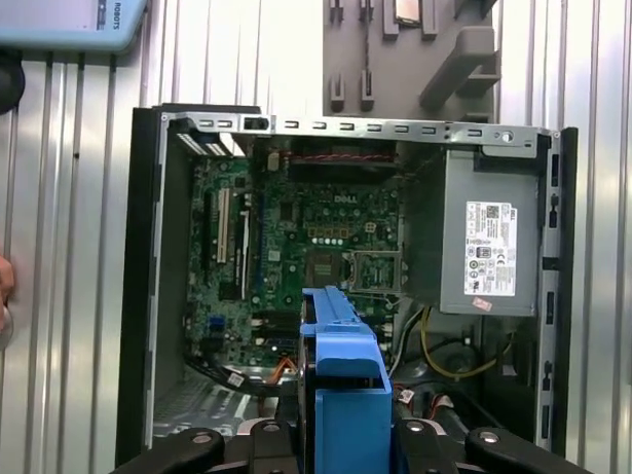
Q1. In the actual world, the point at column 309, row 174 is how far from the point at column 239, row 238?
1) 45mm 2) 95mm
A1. 2

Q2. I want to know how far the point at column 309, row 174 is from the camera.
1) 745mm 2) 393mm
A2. 2

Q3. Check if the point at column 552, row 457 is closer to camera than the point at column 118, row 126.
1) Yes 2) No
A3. 1

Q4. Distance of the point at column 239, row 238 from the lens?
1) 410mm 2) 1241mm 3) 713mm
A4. 1

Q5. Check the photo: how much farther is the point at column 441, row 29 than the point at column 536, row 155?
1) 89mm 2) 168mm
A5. 2

